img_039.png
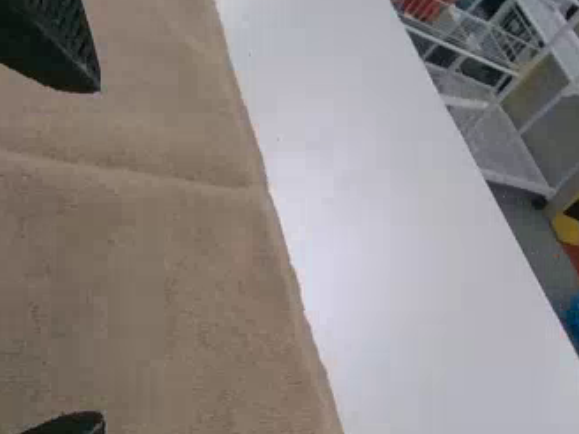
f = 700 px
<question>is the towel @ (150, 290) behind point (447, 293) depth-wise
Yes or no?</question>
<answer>No</answer>
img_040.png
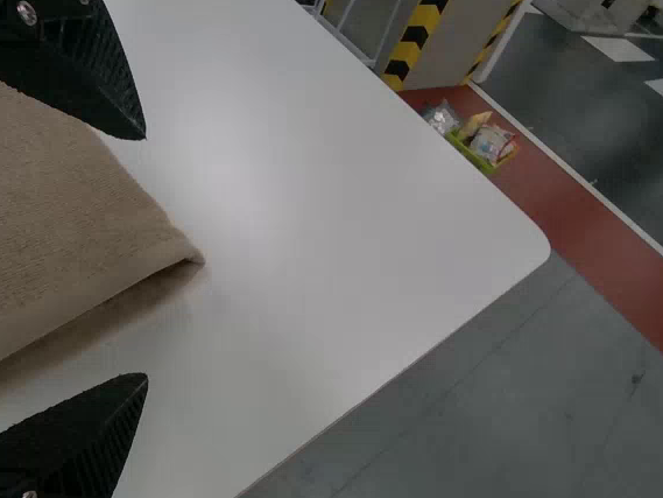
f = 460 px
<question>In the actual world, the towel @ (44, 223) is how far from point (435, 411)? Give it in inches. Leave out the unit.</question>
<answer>48.1</answer>
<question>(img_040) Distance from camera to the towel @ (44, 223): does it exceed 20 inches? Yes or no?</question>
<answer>No</answer>
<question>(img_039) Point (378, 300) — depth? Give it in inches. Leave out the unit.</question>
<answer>15.0</answer>
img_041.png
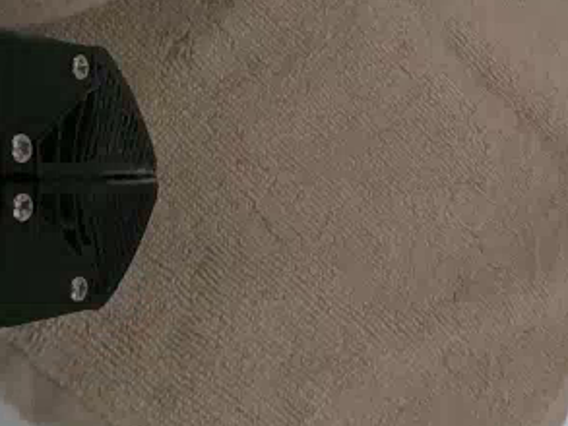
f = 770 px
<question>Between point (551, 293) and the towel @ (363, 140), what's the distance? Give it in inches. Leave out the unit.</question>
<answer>3.9</answer>
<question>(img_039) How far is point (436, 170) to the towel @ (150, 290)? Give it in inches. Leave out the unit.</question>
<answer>10.7</answer>
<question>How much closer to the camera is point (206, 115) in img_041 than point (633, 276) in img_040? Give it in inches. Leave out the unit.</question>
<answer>78.5</answer>
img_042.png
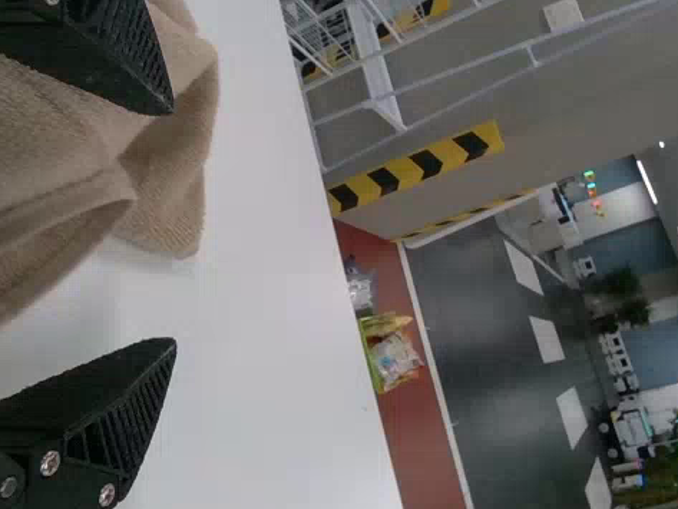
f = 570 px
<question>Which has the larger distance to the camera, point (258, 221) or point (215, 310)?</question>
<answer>point (258, 221)</answer>
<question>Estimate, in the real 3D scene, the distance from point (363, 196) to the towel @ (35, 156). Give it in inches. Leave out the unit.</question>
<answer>85.4</answer>
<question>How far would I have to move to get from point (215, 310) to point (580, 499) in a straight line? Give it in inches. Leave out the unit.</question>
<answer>235.9</answer>
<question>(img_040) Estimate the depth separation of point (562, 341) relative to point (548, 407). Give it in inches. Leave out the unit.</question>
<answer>9.6</answer>
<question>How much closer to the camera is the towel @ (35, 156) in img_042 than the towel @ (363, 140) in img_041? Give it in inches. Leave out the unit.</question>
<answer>4.0</answer>
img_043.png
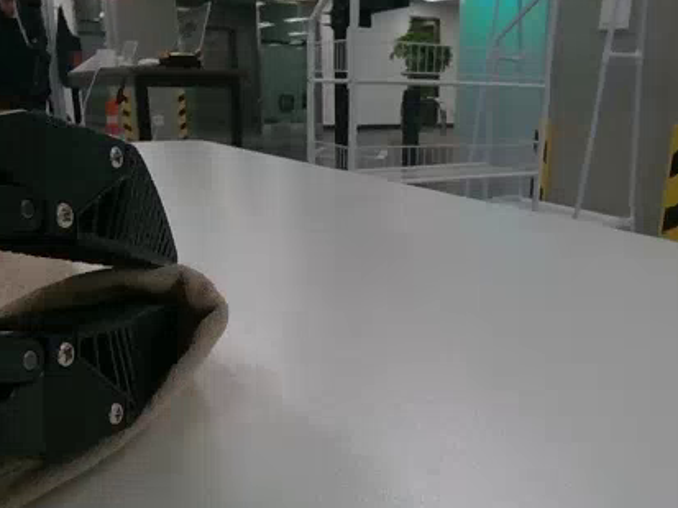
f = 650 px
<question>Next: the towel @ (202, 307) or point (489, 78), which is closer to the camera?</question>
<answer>towel @ (202, 307)</answer>
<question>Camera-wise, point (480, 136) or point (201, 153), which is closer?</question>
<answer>point (201, 153)</answer>
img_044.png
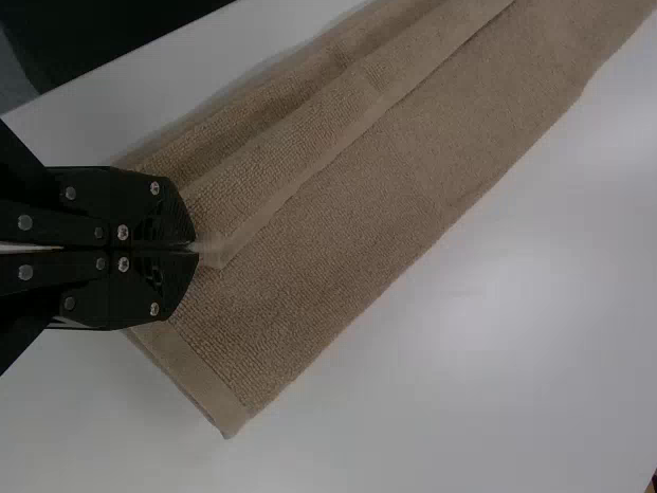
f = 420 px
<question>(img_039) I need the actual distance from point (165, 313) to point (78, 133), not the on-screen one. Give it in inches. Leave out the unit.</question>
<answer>4.2</answer>
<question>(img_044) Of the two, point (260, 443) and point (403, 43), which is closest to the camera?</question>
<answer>point (260, 443)</answer>
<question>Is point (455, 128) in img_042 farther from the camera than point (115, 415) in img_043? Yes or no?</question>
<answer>Yes</answer>
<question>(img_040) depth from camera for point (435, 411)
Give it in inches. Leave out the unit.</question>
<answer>50.7</answer>
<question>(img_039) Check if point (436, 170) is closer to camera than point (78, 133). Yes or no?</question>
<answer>No</answer>
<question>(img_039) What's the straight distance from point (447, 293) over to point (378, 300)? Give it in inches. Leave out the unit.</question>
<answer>2.3</answer>
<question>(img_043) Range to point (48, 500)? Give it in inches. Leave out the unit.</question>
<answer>6.4</answer>
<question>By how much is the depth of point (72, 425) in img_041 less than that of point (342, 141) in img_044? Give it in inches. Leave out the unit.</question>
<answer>1.4</answer>
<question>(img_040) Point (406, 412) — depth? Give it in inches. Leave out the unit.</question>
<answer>49.2</answer>
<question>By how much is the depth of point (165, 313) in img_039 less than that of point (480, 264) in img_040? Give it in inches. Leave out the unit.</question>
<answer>4.1</answer>
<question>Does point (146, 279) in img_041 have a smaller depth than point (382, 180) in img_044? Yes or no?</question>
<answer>Yes</answer>
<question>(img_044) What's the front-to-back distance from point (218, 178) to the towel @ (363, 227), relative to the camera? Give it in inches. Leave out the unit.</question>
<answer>1.8</answer>
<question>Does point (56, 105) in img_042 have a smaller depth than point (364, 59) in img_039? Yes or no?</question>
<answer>Yes</answer>
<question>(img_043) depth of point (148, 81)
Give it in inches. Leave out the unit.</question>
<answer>85.0</answer>
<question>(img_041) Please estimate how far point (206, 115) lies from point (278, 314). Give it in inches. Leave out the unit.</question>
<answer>2.7</answer>
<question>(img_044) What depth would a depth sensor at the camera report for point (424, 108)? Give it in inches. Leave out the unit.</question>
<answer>12.0</answer>
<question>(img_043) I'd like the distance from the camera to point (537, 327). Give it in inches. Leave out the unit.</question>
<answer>10.5</answer>
